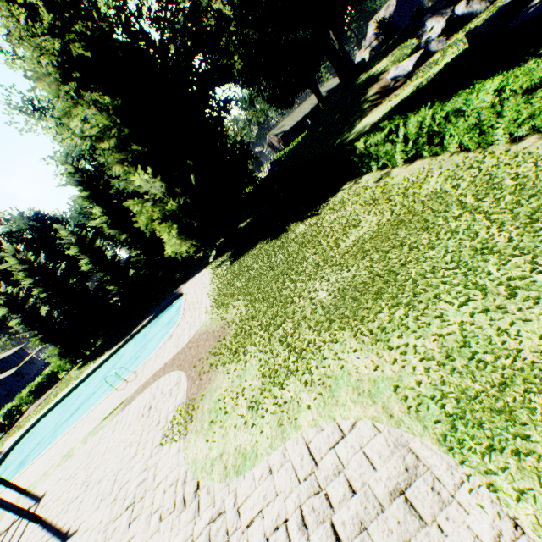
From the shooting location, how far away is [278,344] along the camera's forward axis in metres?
8.00

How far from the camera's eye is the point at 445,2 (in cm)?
2681

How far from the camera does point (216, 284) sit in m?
18.2

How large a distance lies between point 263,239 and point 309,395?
45.7 feet

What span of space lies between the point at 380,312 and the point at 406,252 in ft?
6.57

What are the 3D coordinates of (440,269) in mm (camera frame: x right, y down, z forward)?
(3747, -28, 5980)

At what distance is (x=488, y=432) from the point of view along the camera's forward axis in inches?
135

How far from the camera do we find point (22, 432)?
24188 mm

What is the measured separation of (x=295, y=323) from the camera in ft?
26.9

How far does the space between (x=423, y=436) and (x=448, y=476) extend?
529mm

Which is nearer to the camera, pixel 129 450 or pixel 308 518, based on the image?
pixel 308 518

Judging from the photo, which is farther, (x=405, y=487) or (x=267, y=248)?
(x=267, y=248)

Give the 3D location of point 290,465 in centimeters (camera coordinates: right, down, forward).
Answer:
(36, 348, 485)

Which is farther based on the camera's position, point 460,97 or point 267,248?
point 267,248

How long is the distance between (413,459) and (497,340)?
7.21ft

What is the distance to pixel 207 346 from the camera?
1133 centimetres

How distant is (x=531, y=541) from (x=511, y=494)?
37cm

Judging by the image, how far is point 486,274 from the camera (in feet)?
16.7

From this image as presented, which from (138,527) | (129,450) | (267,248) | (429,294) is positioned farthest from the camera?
(267,248)

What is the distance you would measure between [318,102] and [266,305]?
60031mm

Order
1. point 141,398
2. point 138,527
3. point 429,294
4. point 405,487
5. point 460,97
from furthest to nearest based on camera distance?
point 141,398 → point 460,97 → point 138,527 → point 429,294 → point 405,487

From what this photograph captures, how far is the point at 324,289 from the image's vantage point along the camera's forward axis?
8594 millimetres

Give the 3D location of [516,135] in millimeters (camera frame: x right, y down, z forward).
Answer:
(6877, -3813, 7602)
